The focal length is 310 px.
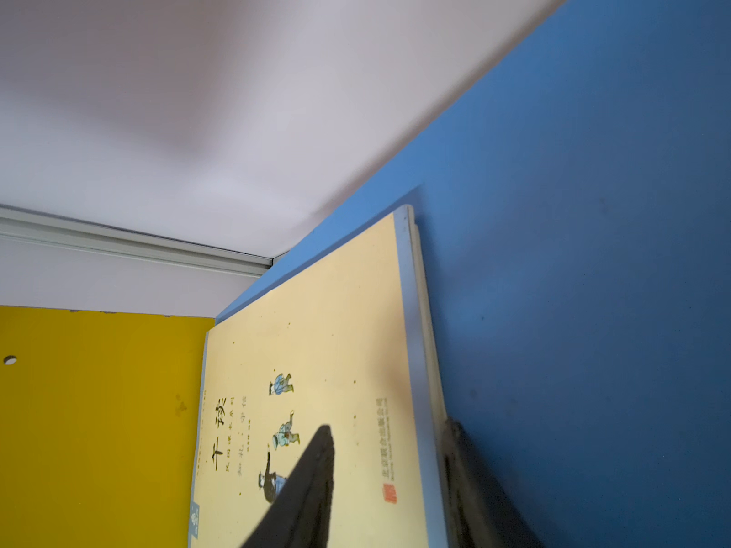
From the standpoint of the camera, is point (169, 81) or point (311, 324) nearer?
point (311, 324)

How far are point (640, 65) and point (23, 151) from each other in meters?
0.477

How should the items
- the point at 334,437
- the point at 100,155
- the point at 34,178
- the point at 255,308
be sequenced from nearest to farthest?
the point at 334,437
the point at 255,308
the point at 100,155
the point at 34,178

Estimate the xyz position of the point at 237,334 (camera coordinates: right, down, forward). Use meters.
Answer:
(-0.100, 0.044, 0.249)

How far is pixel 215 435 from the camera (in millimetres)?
252

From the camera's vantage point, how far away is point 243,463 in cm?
20.2

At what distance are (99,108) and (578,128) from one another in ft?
1.155

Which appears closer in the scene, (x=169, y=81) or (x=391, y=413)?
(x=391, y=413)

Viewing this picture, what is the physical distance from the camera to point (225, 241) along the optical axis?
1.750 ft

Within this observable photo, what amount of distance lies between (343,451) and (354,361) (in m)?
0.033

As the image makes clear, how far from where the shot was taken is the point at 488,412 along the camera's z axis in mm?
92

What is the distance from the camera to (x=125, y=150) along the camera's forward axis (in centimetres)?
32.1

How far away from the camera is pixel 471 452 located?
0.078 metres

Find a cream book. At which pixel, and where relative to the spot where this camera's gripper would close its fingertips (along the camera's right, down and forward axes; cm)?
[316, 341], offset (-3.1, -1.7, 6.1)

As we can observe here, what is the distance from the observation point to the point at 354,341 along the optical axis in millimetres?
133

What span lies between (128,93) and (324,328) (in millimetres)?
254

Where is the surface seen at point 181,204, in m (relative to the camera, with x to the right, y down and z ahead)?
(-0.243, -0.087, 0.424)

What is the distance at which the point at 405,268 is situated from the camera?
116 mm
